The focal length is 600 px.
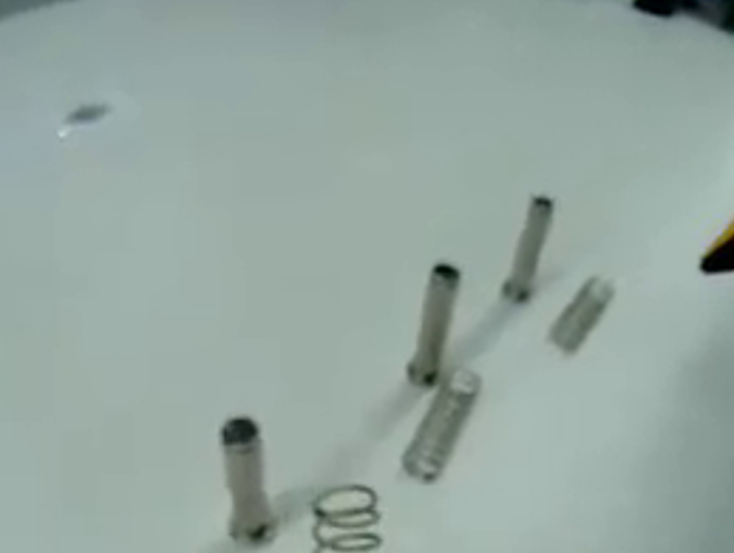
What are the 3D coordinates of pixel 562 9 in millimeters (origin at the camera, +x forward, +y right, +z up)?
(1053, 379, 528)

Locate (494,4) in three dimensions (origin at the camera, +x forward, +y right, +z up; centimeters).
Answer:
(97.8, 22.6, 48.8)

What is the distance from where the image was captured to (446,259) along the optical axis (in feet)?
1.116

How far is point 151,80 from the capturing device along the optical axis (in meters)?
0.540

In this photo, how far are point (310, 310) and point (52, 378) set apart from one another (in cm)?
12.9

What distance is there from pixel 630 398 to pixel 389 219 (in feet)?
0.580

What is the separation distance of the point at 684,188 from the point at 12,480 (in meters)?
0.517

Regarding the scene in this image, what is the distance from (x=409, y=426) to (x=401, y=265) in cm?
11.1

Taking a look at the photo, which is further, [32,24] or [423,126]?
[32,24]

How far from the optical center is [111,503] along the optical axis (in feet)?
0.659

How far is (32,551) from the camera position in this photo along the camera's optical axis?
0.587 ft

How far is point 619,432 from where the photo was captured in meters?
0.250

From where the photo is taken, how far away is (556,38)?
82.5cm

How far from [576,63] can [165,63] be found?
505mm

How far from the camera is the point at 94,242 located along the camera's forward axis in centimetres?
32.7

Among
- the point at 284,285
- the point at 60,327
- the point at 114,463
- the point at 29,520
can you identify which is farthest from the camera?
the point at 284,285

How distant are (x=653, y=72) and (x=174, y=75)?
2.133ft

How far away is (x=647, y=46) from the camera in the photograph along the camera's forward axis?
36.57 inches

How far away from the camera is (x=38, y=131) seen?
1.474 feet

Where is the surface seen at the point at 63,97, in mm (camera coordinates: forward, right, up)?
(508, -284, 180)

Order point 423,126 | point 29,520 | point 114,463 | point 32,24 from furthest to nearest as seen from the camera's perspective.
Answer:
1. point 32,24
2. point 423,126
3. point 114,463
4. point 29,520

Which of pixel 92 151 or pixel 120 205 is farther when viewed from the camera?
pixel 92 151

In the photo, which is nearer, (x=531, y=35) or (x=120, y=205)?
(x=120, y=205)
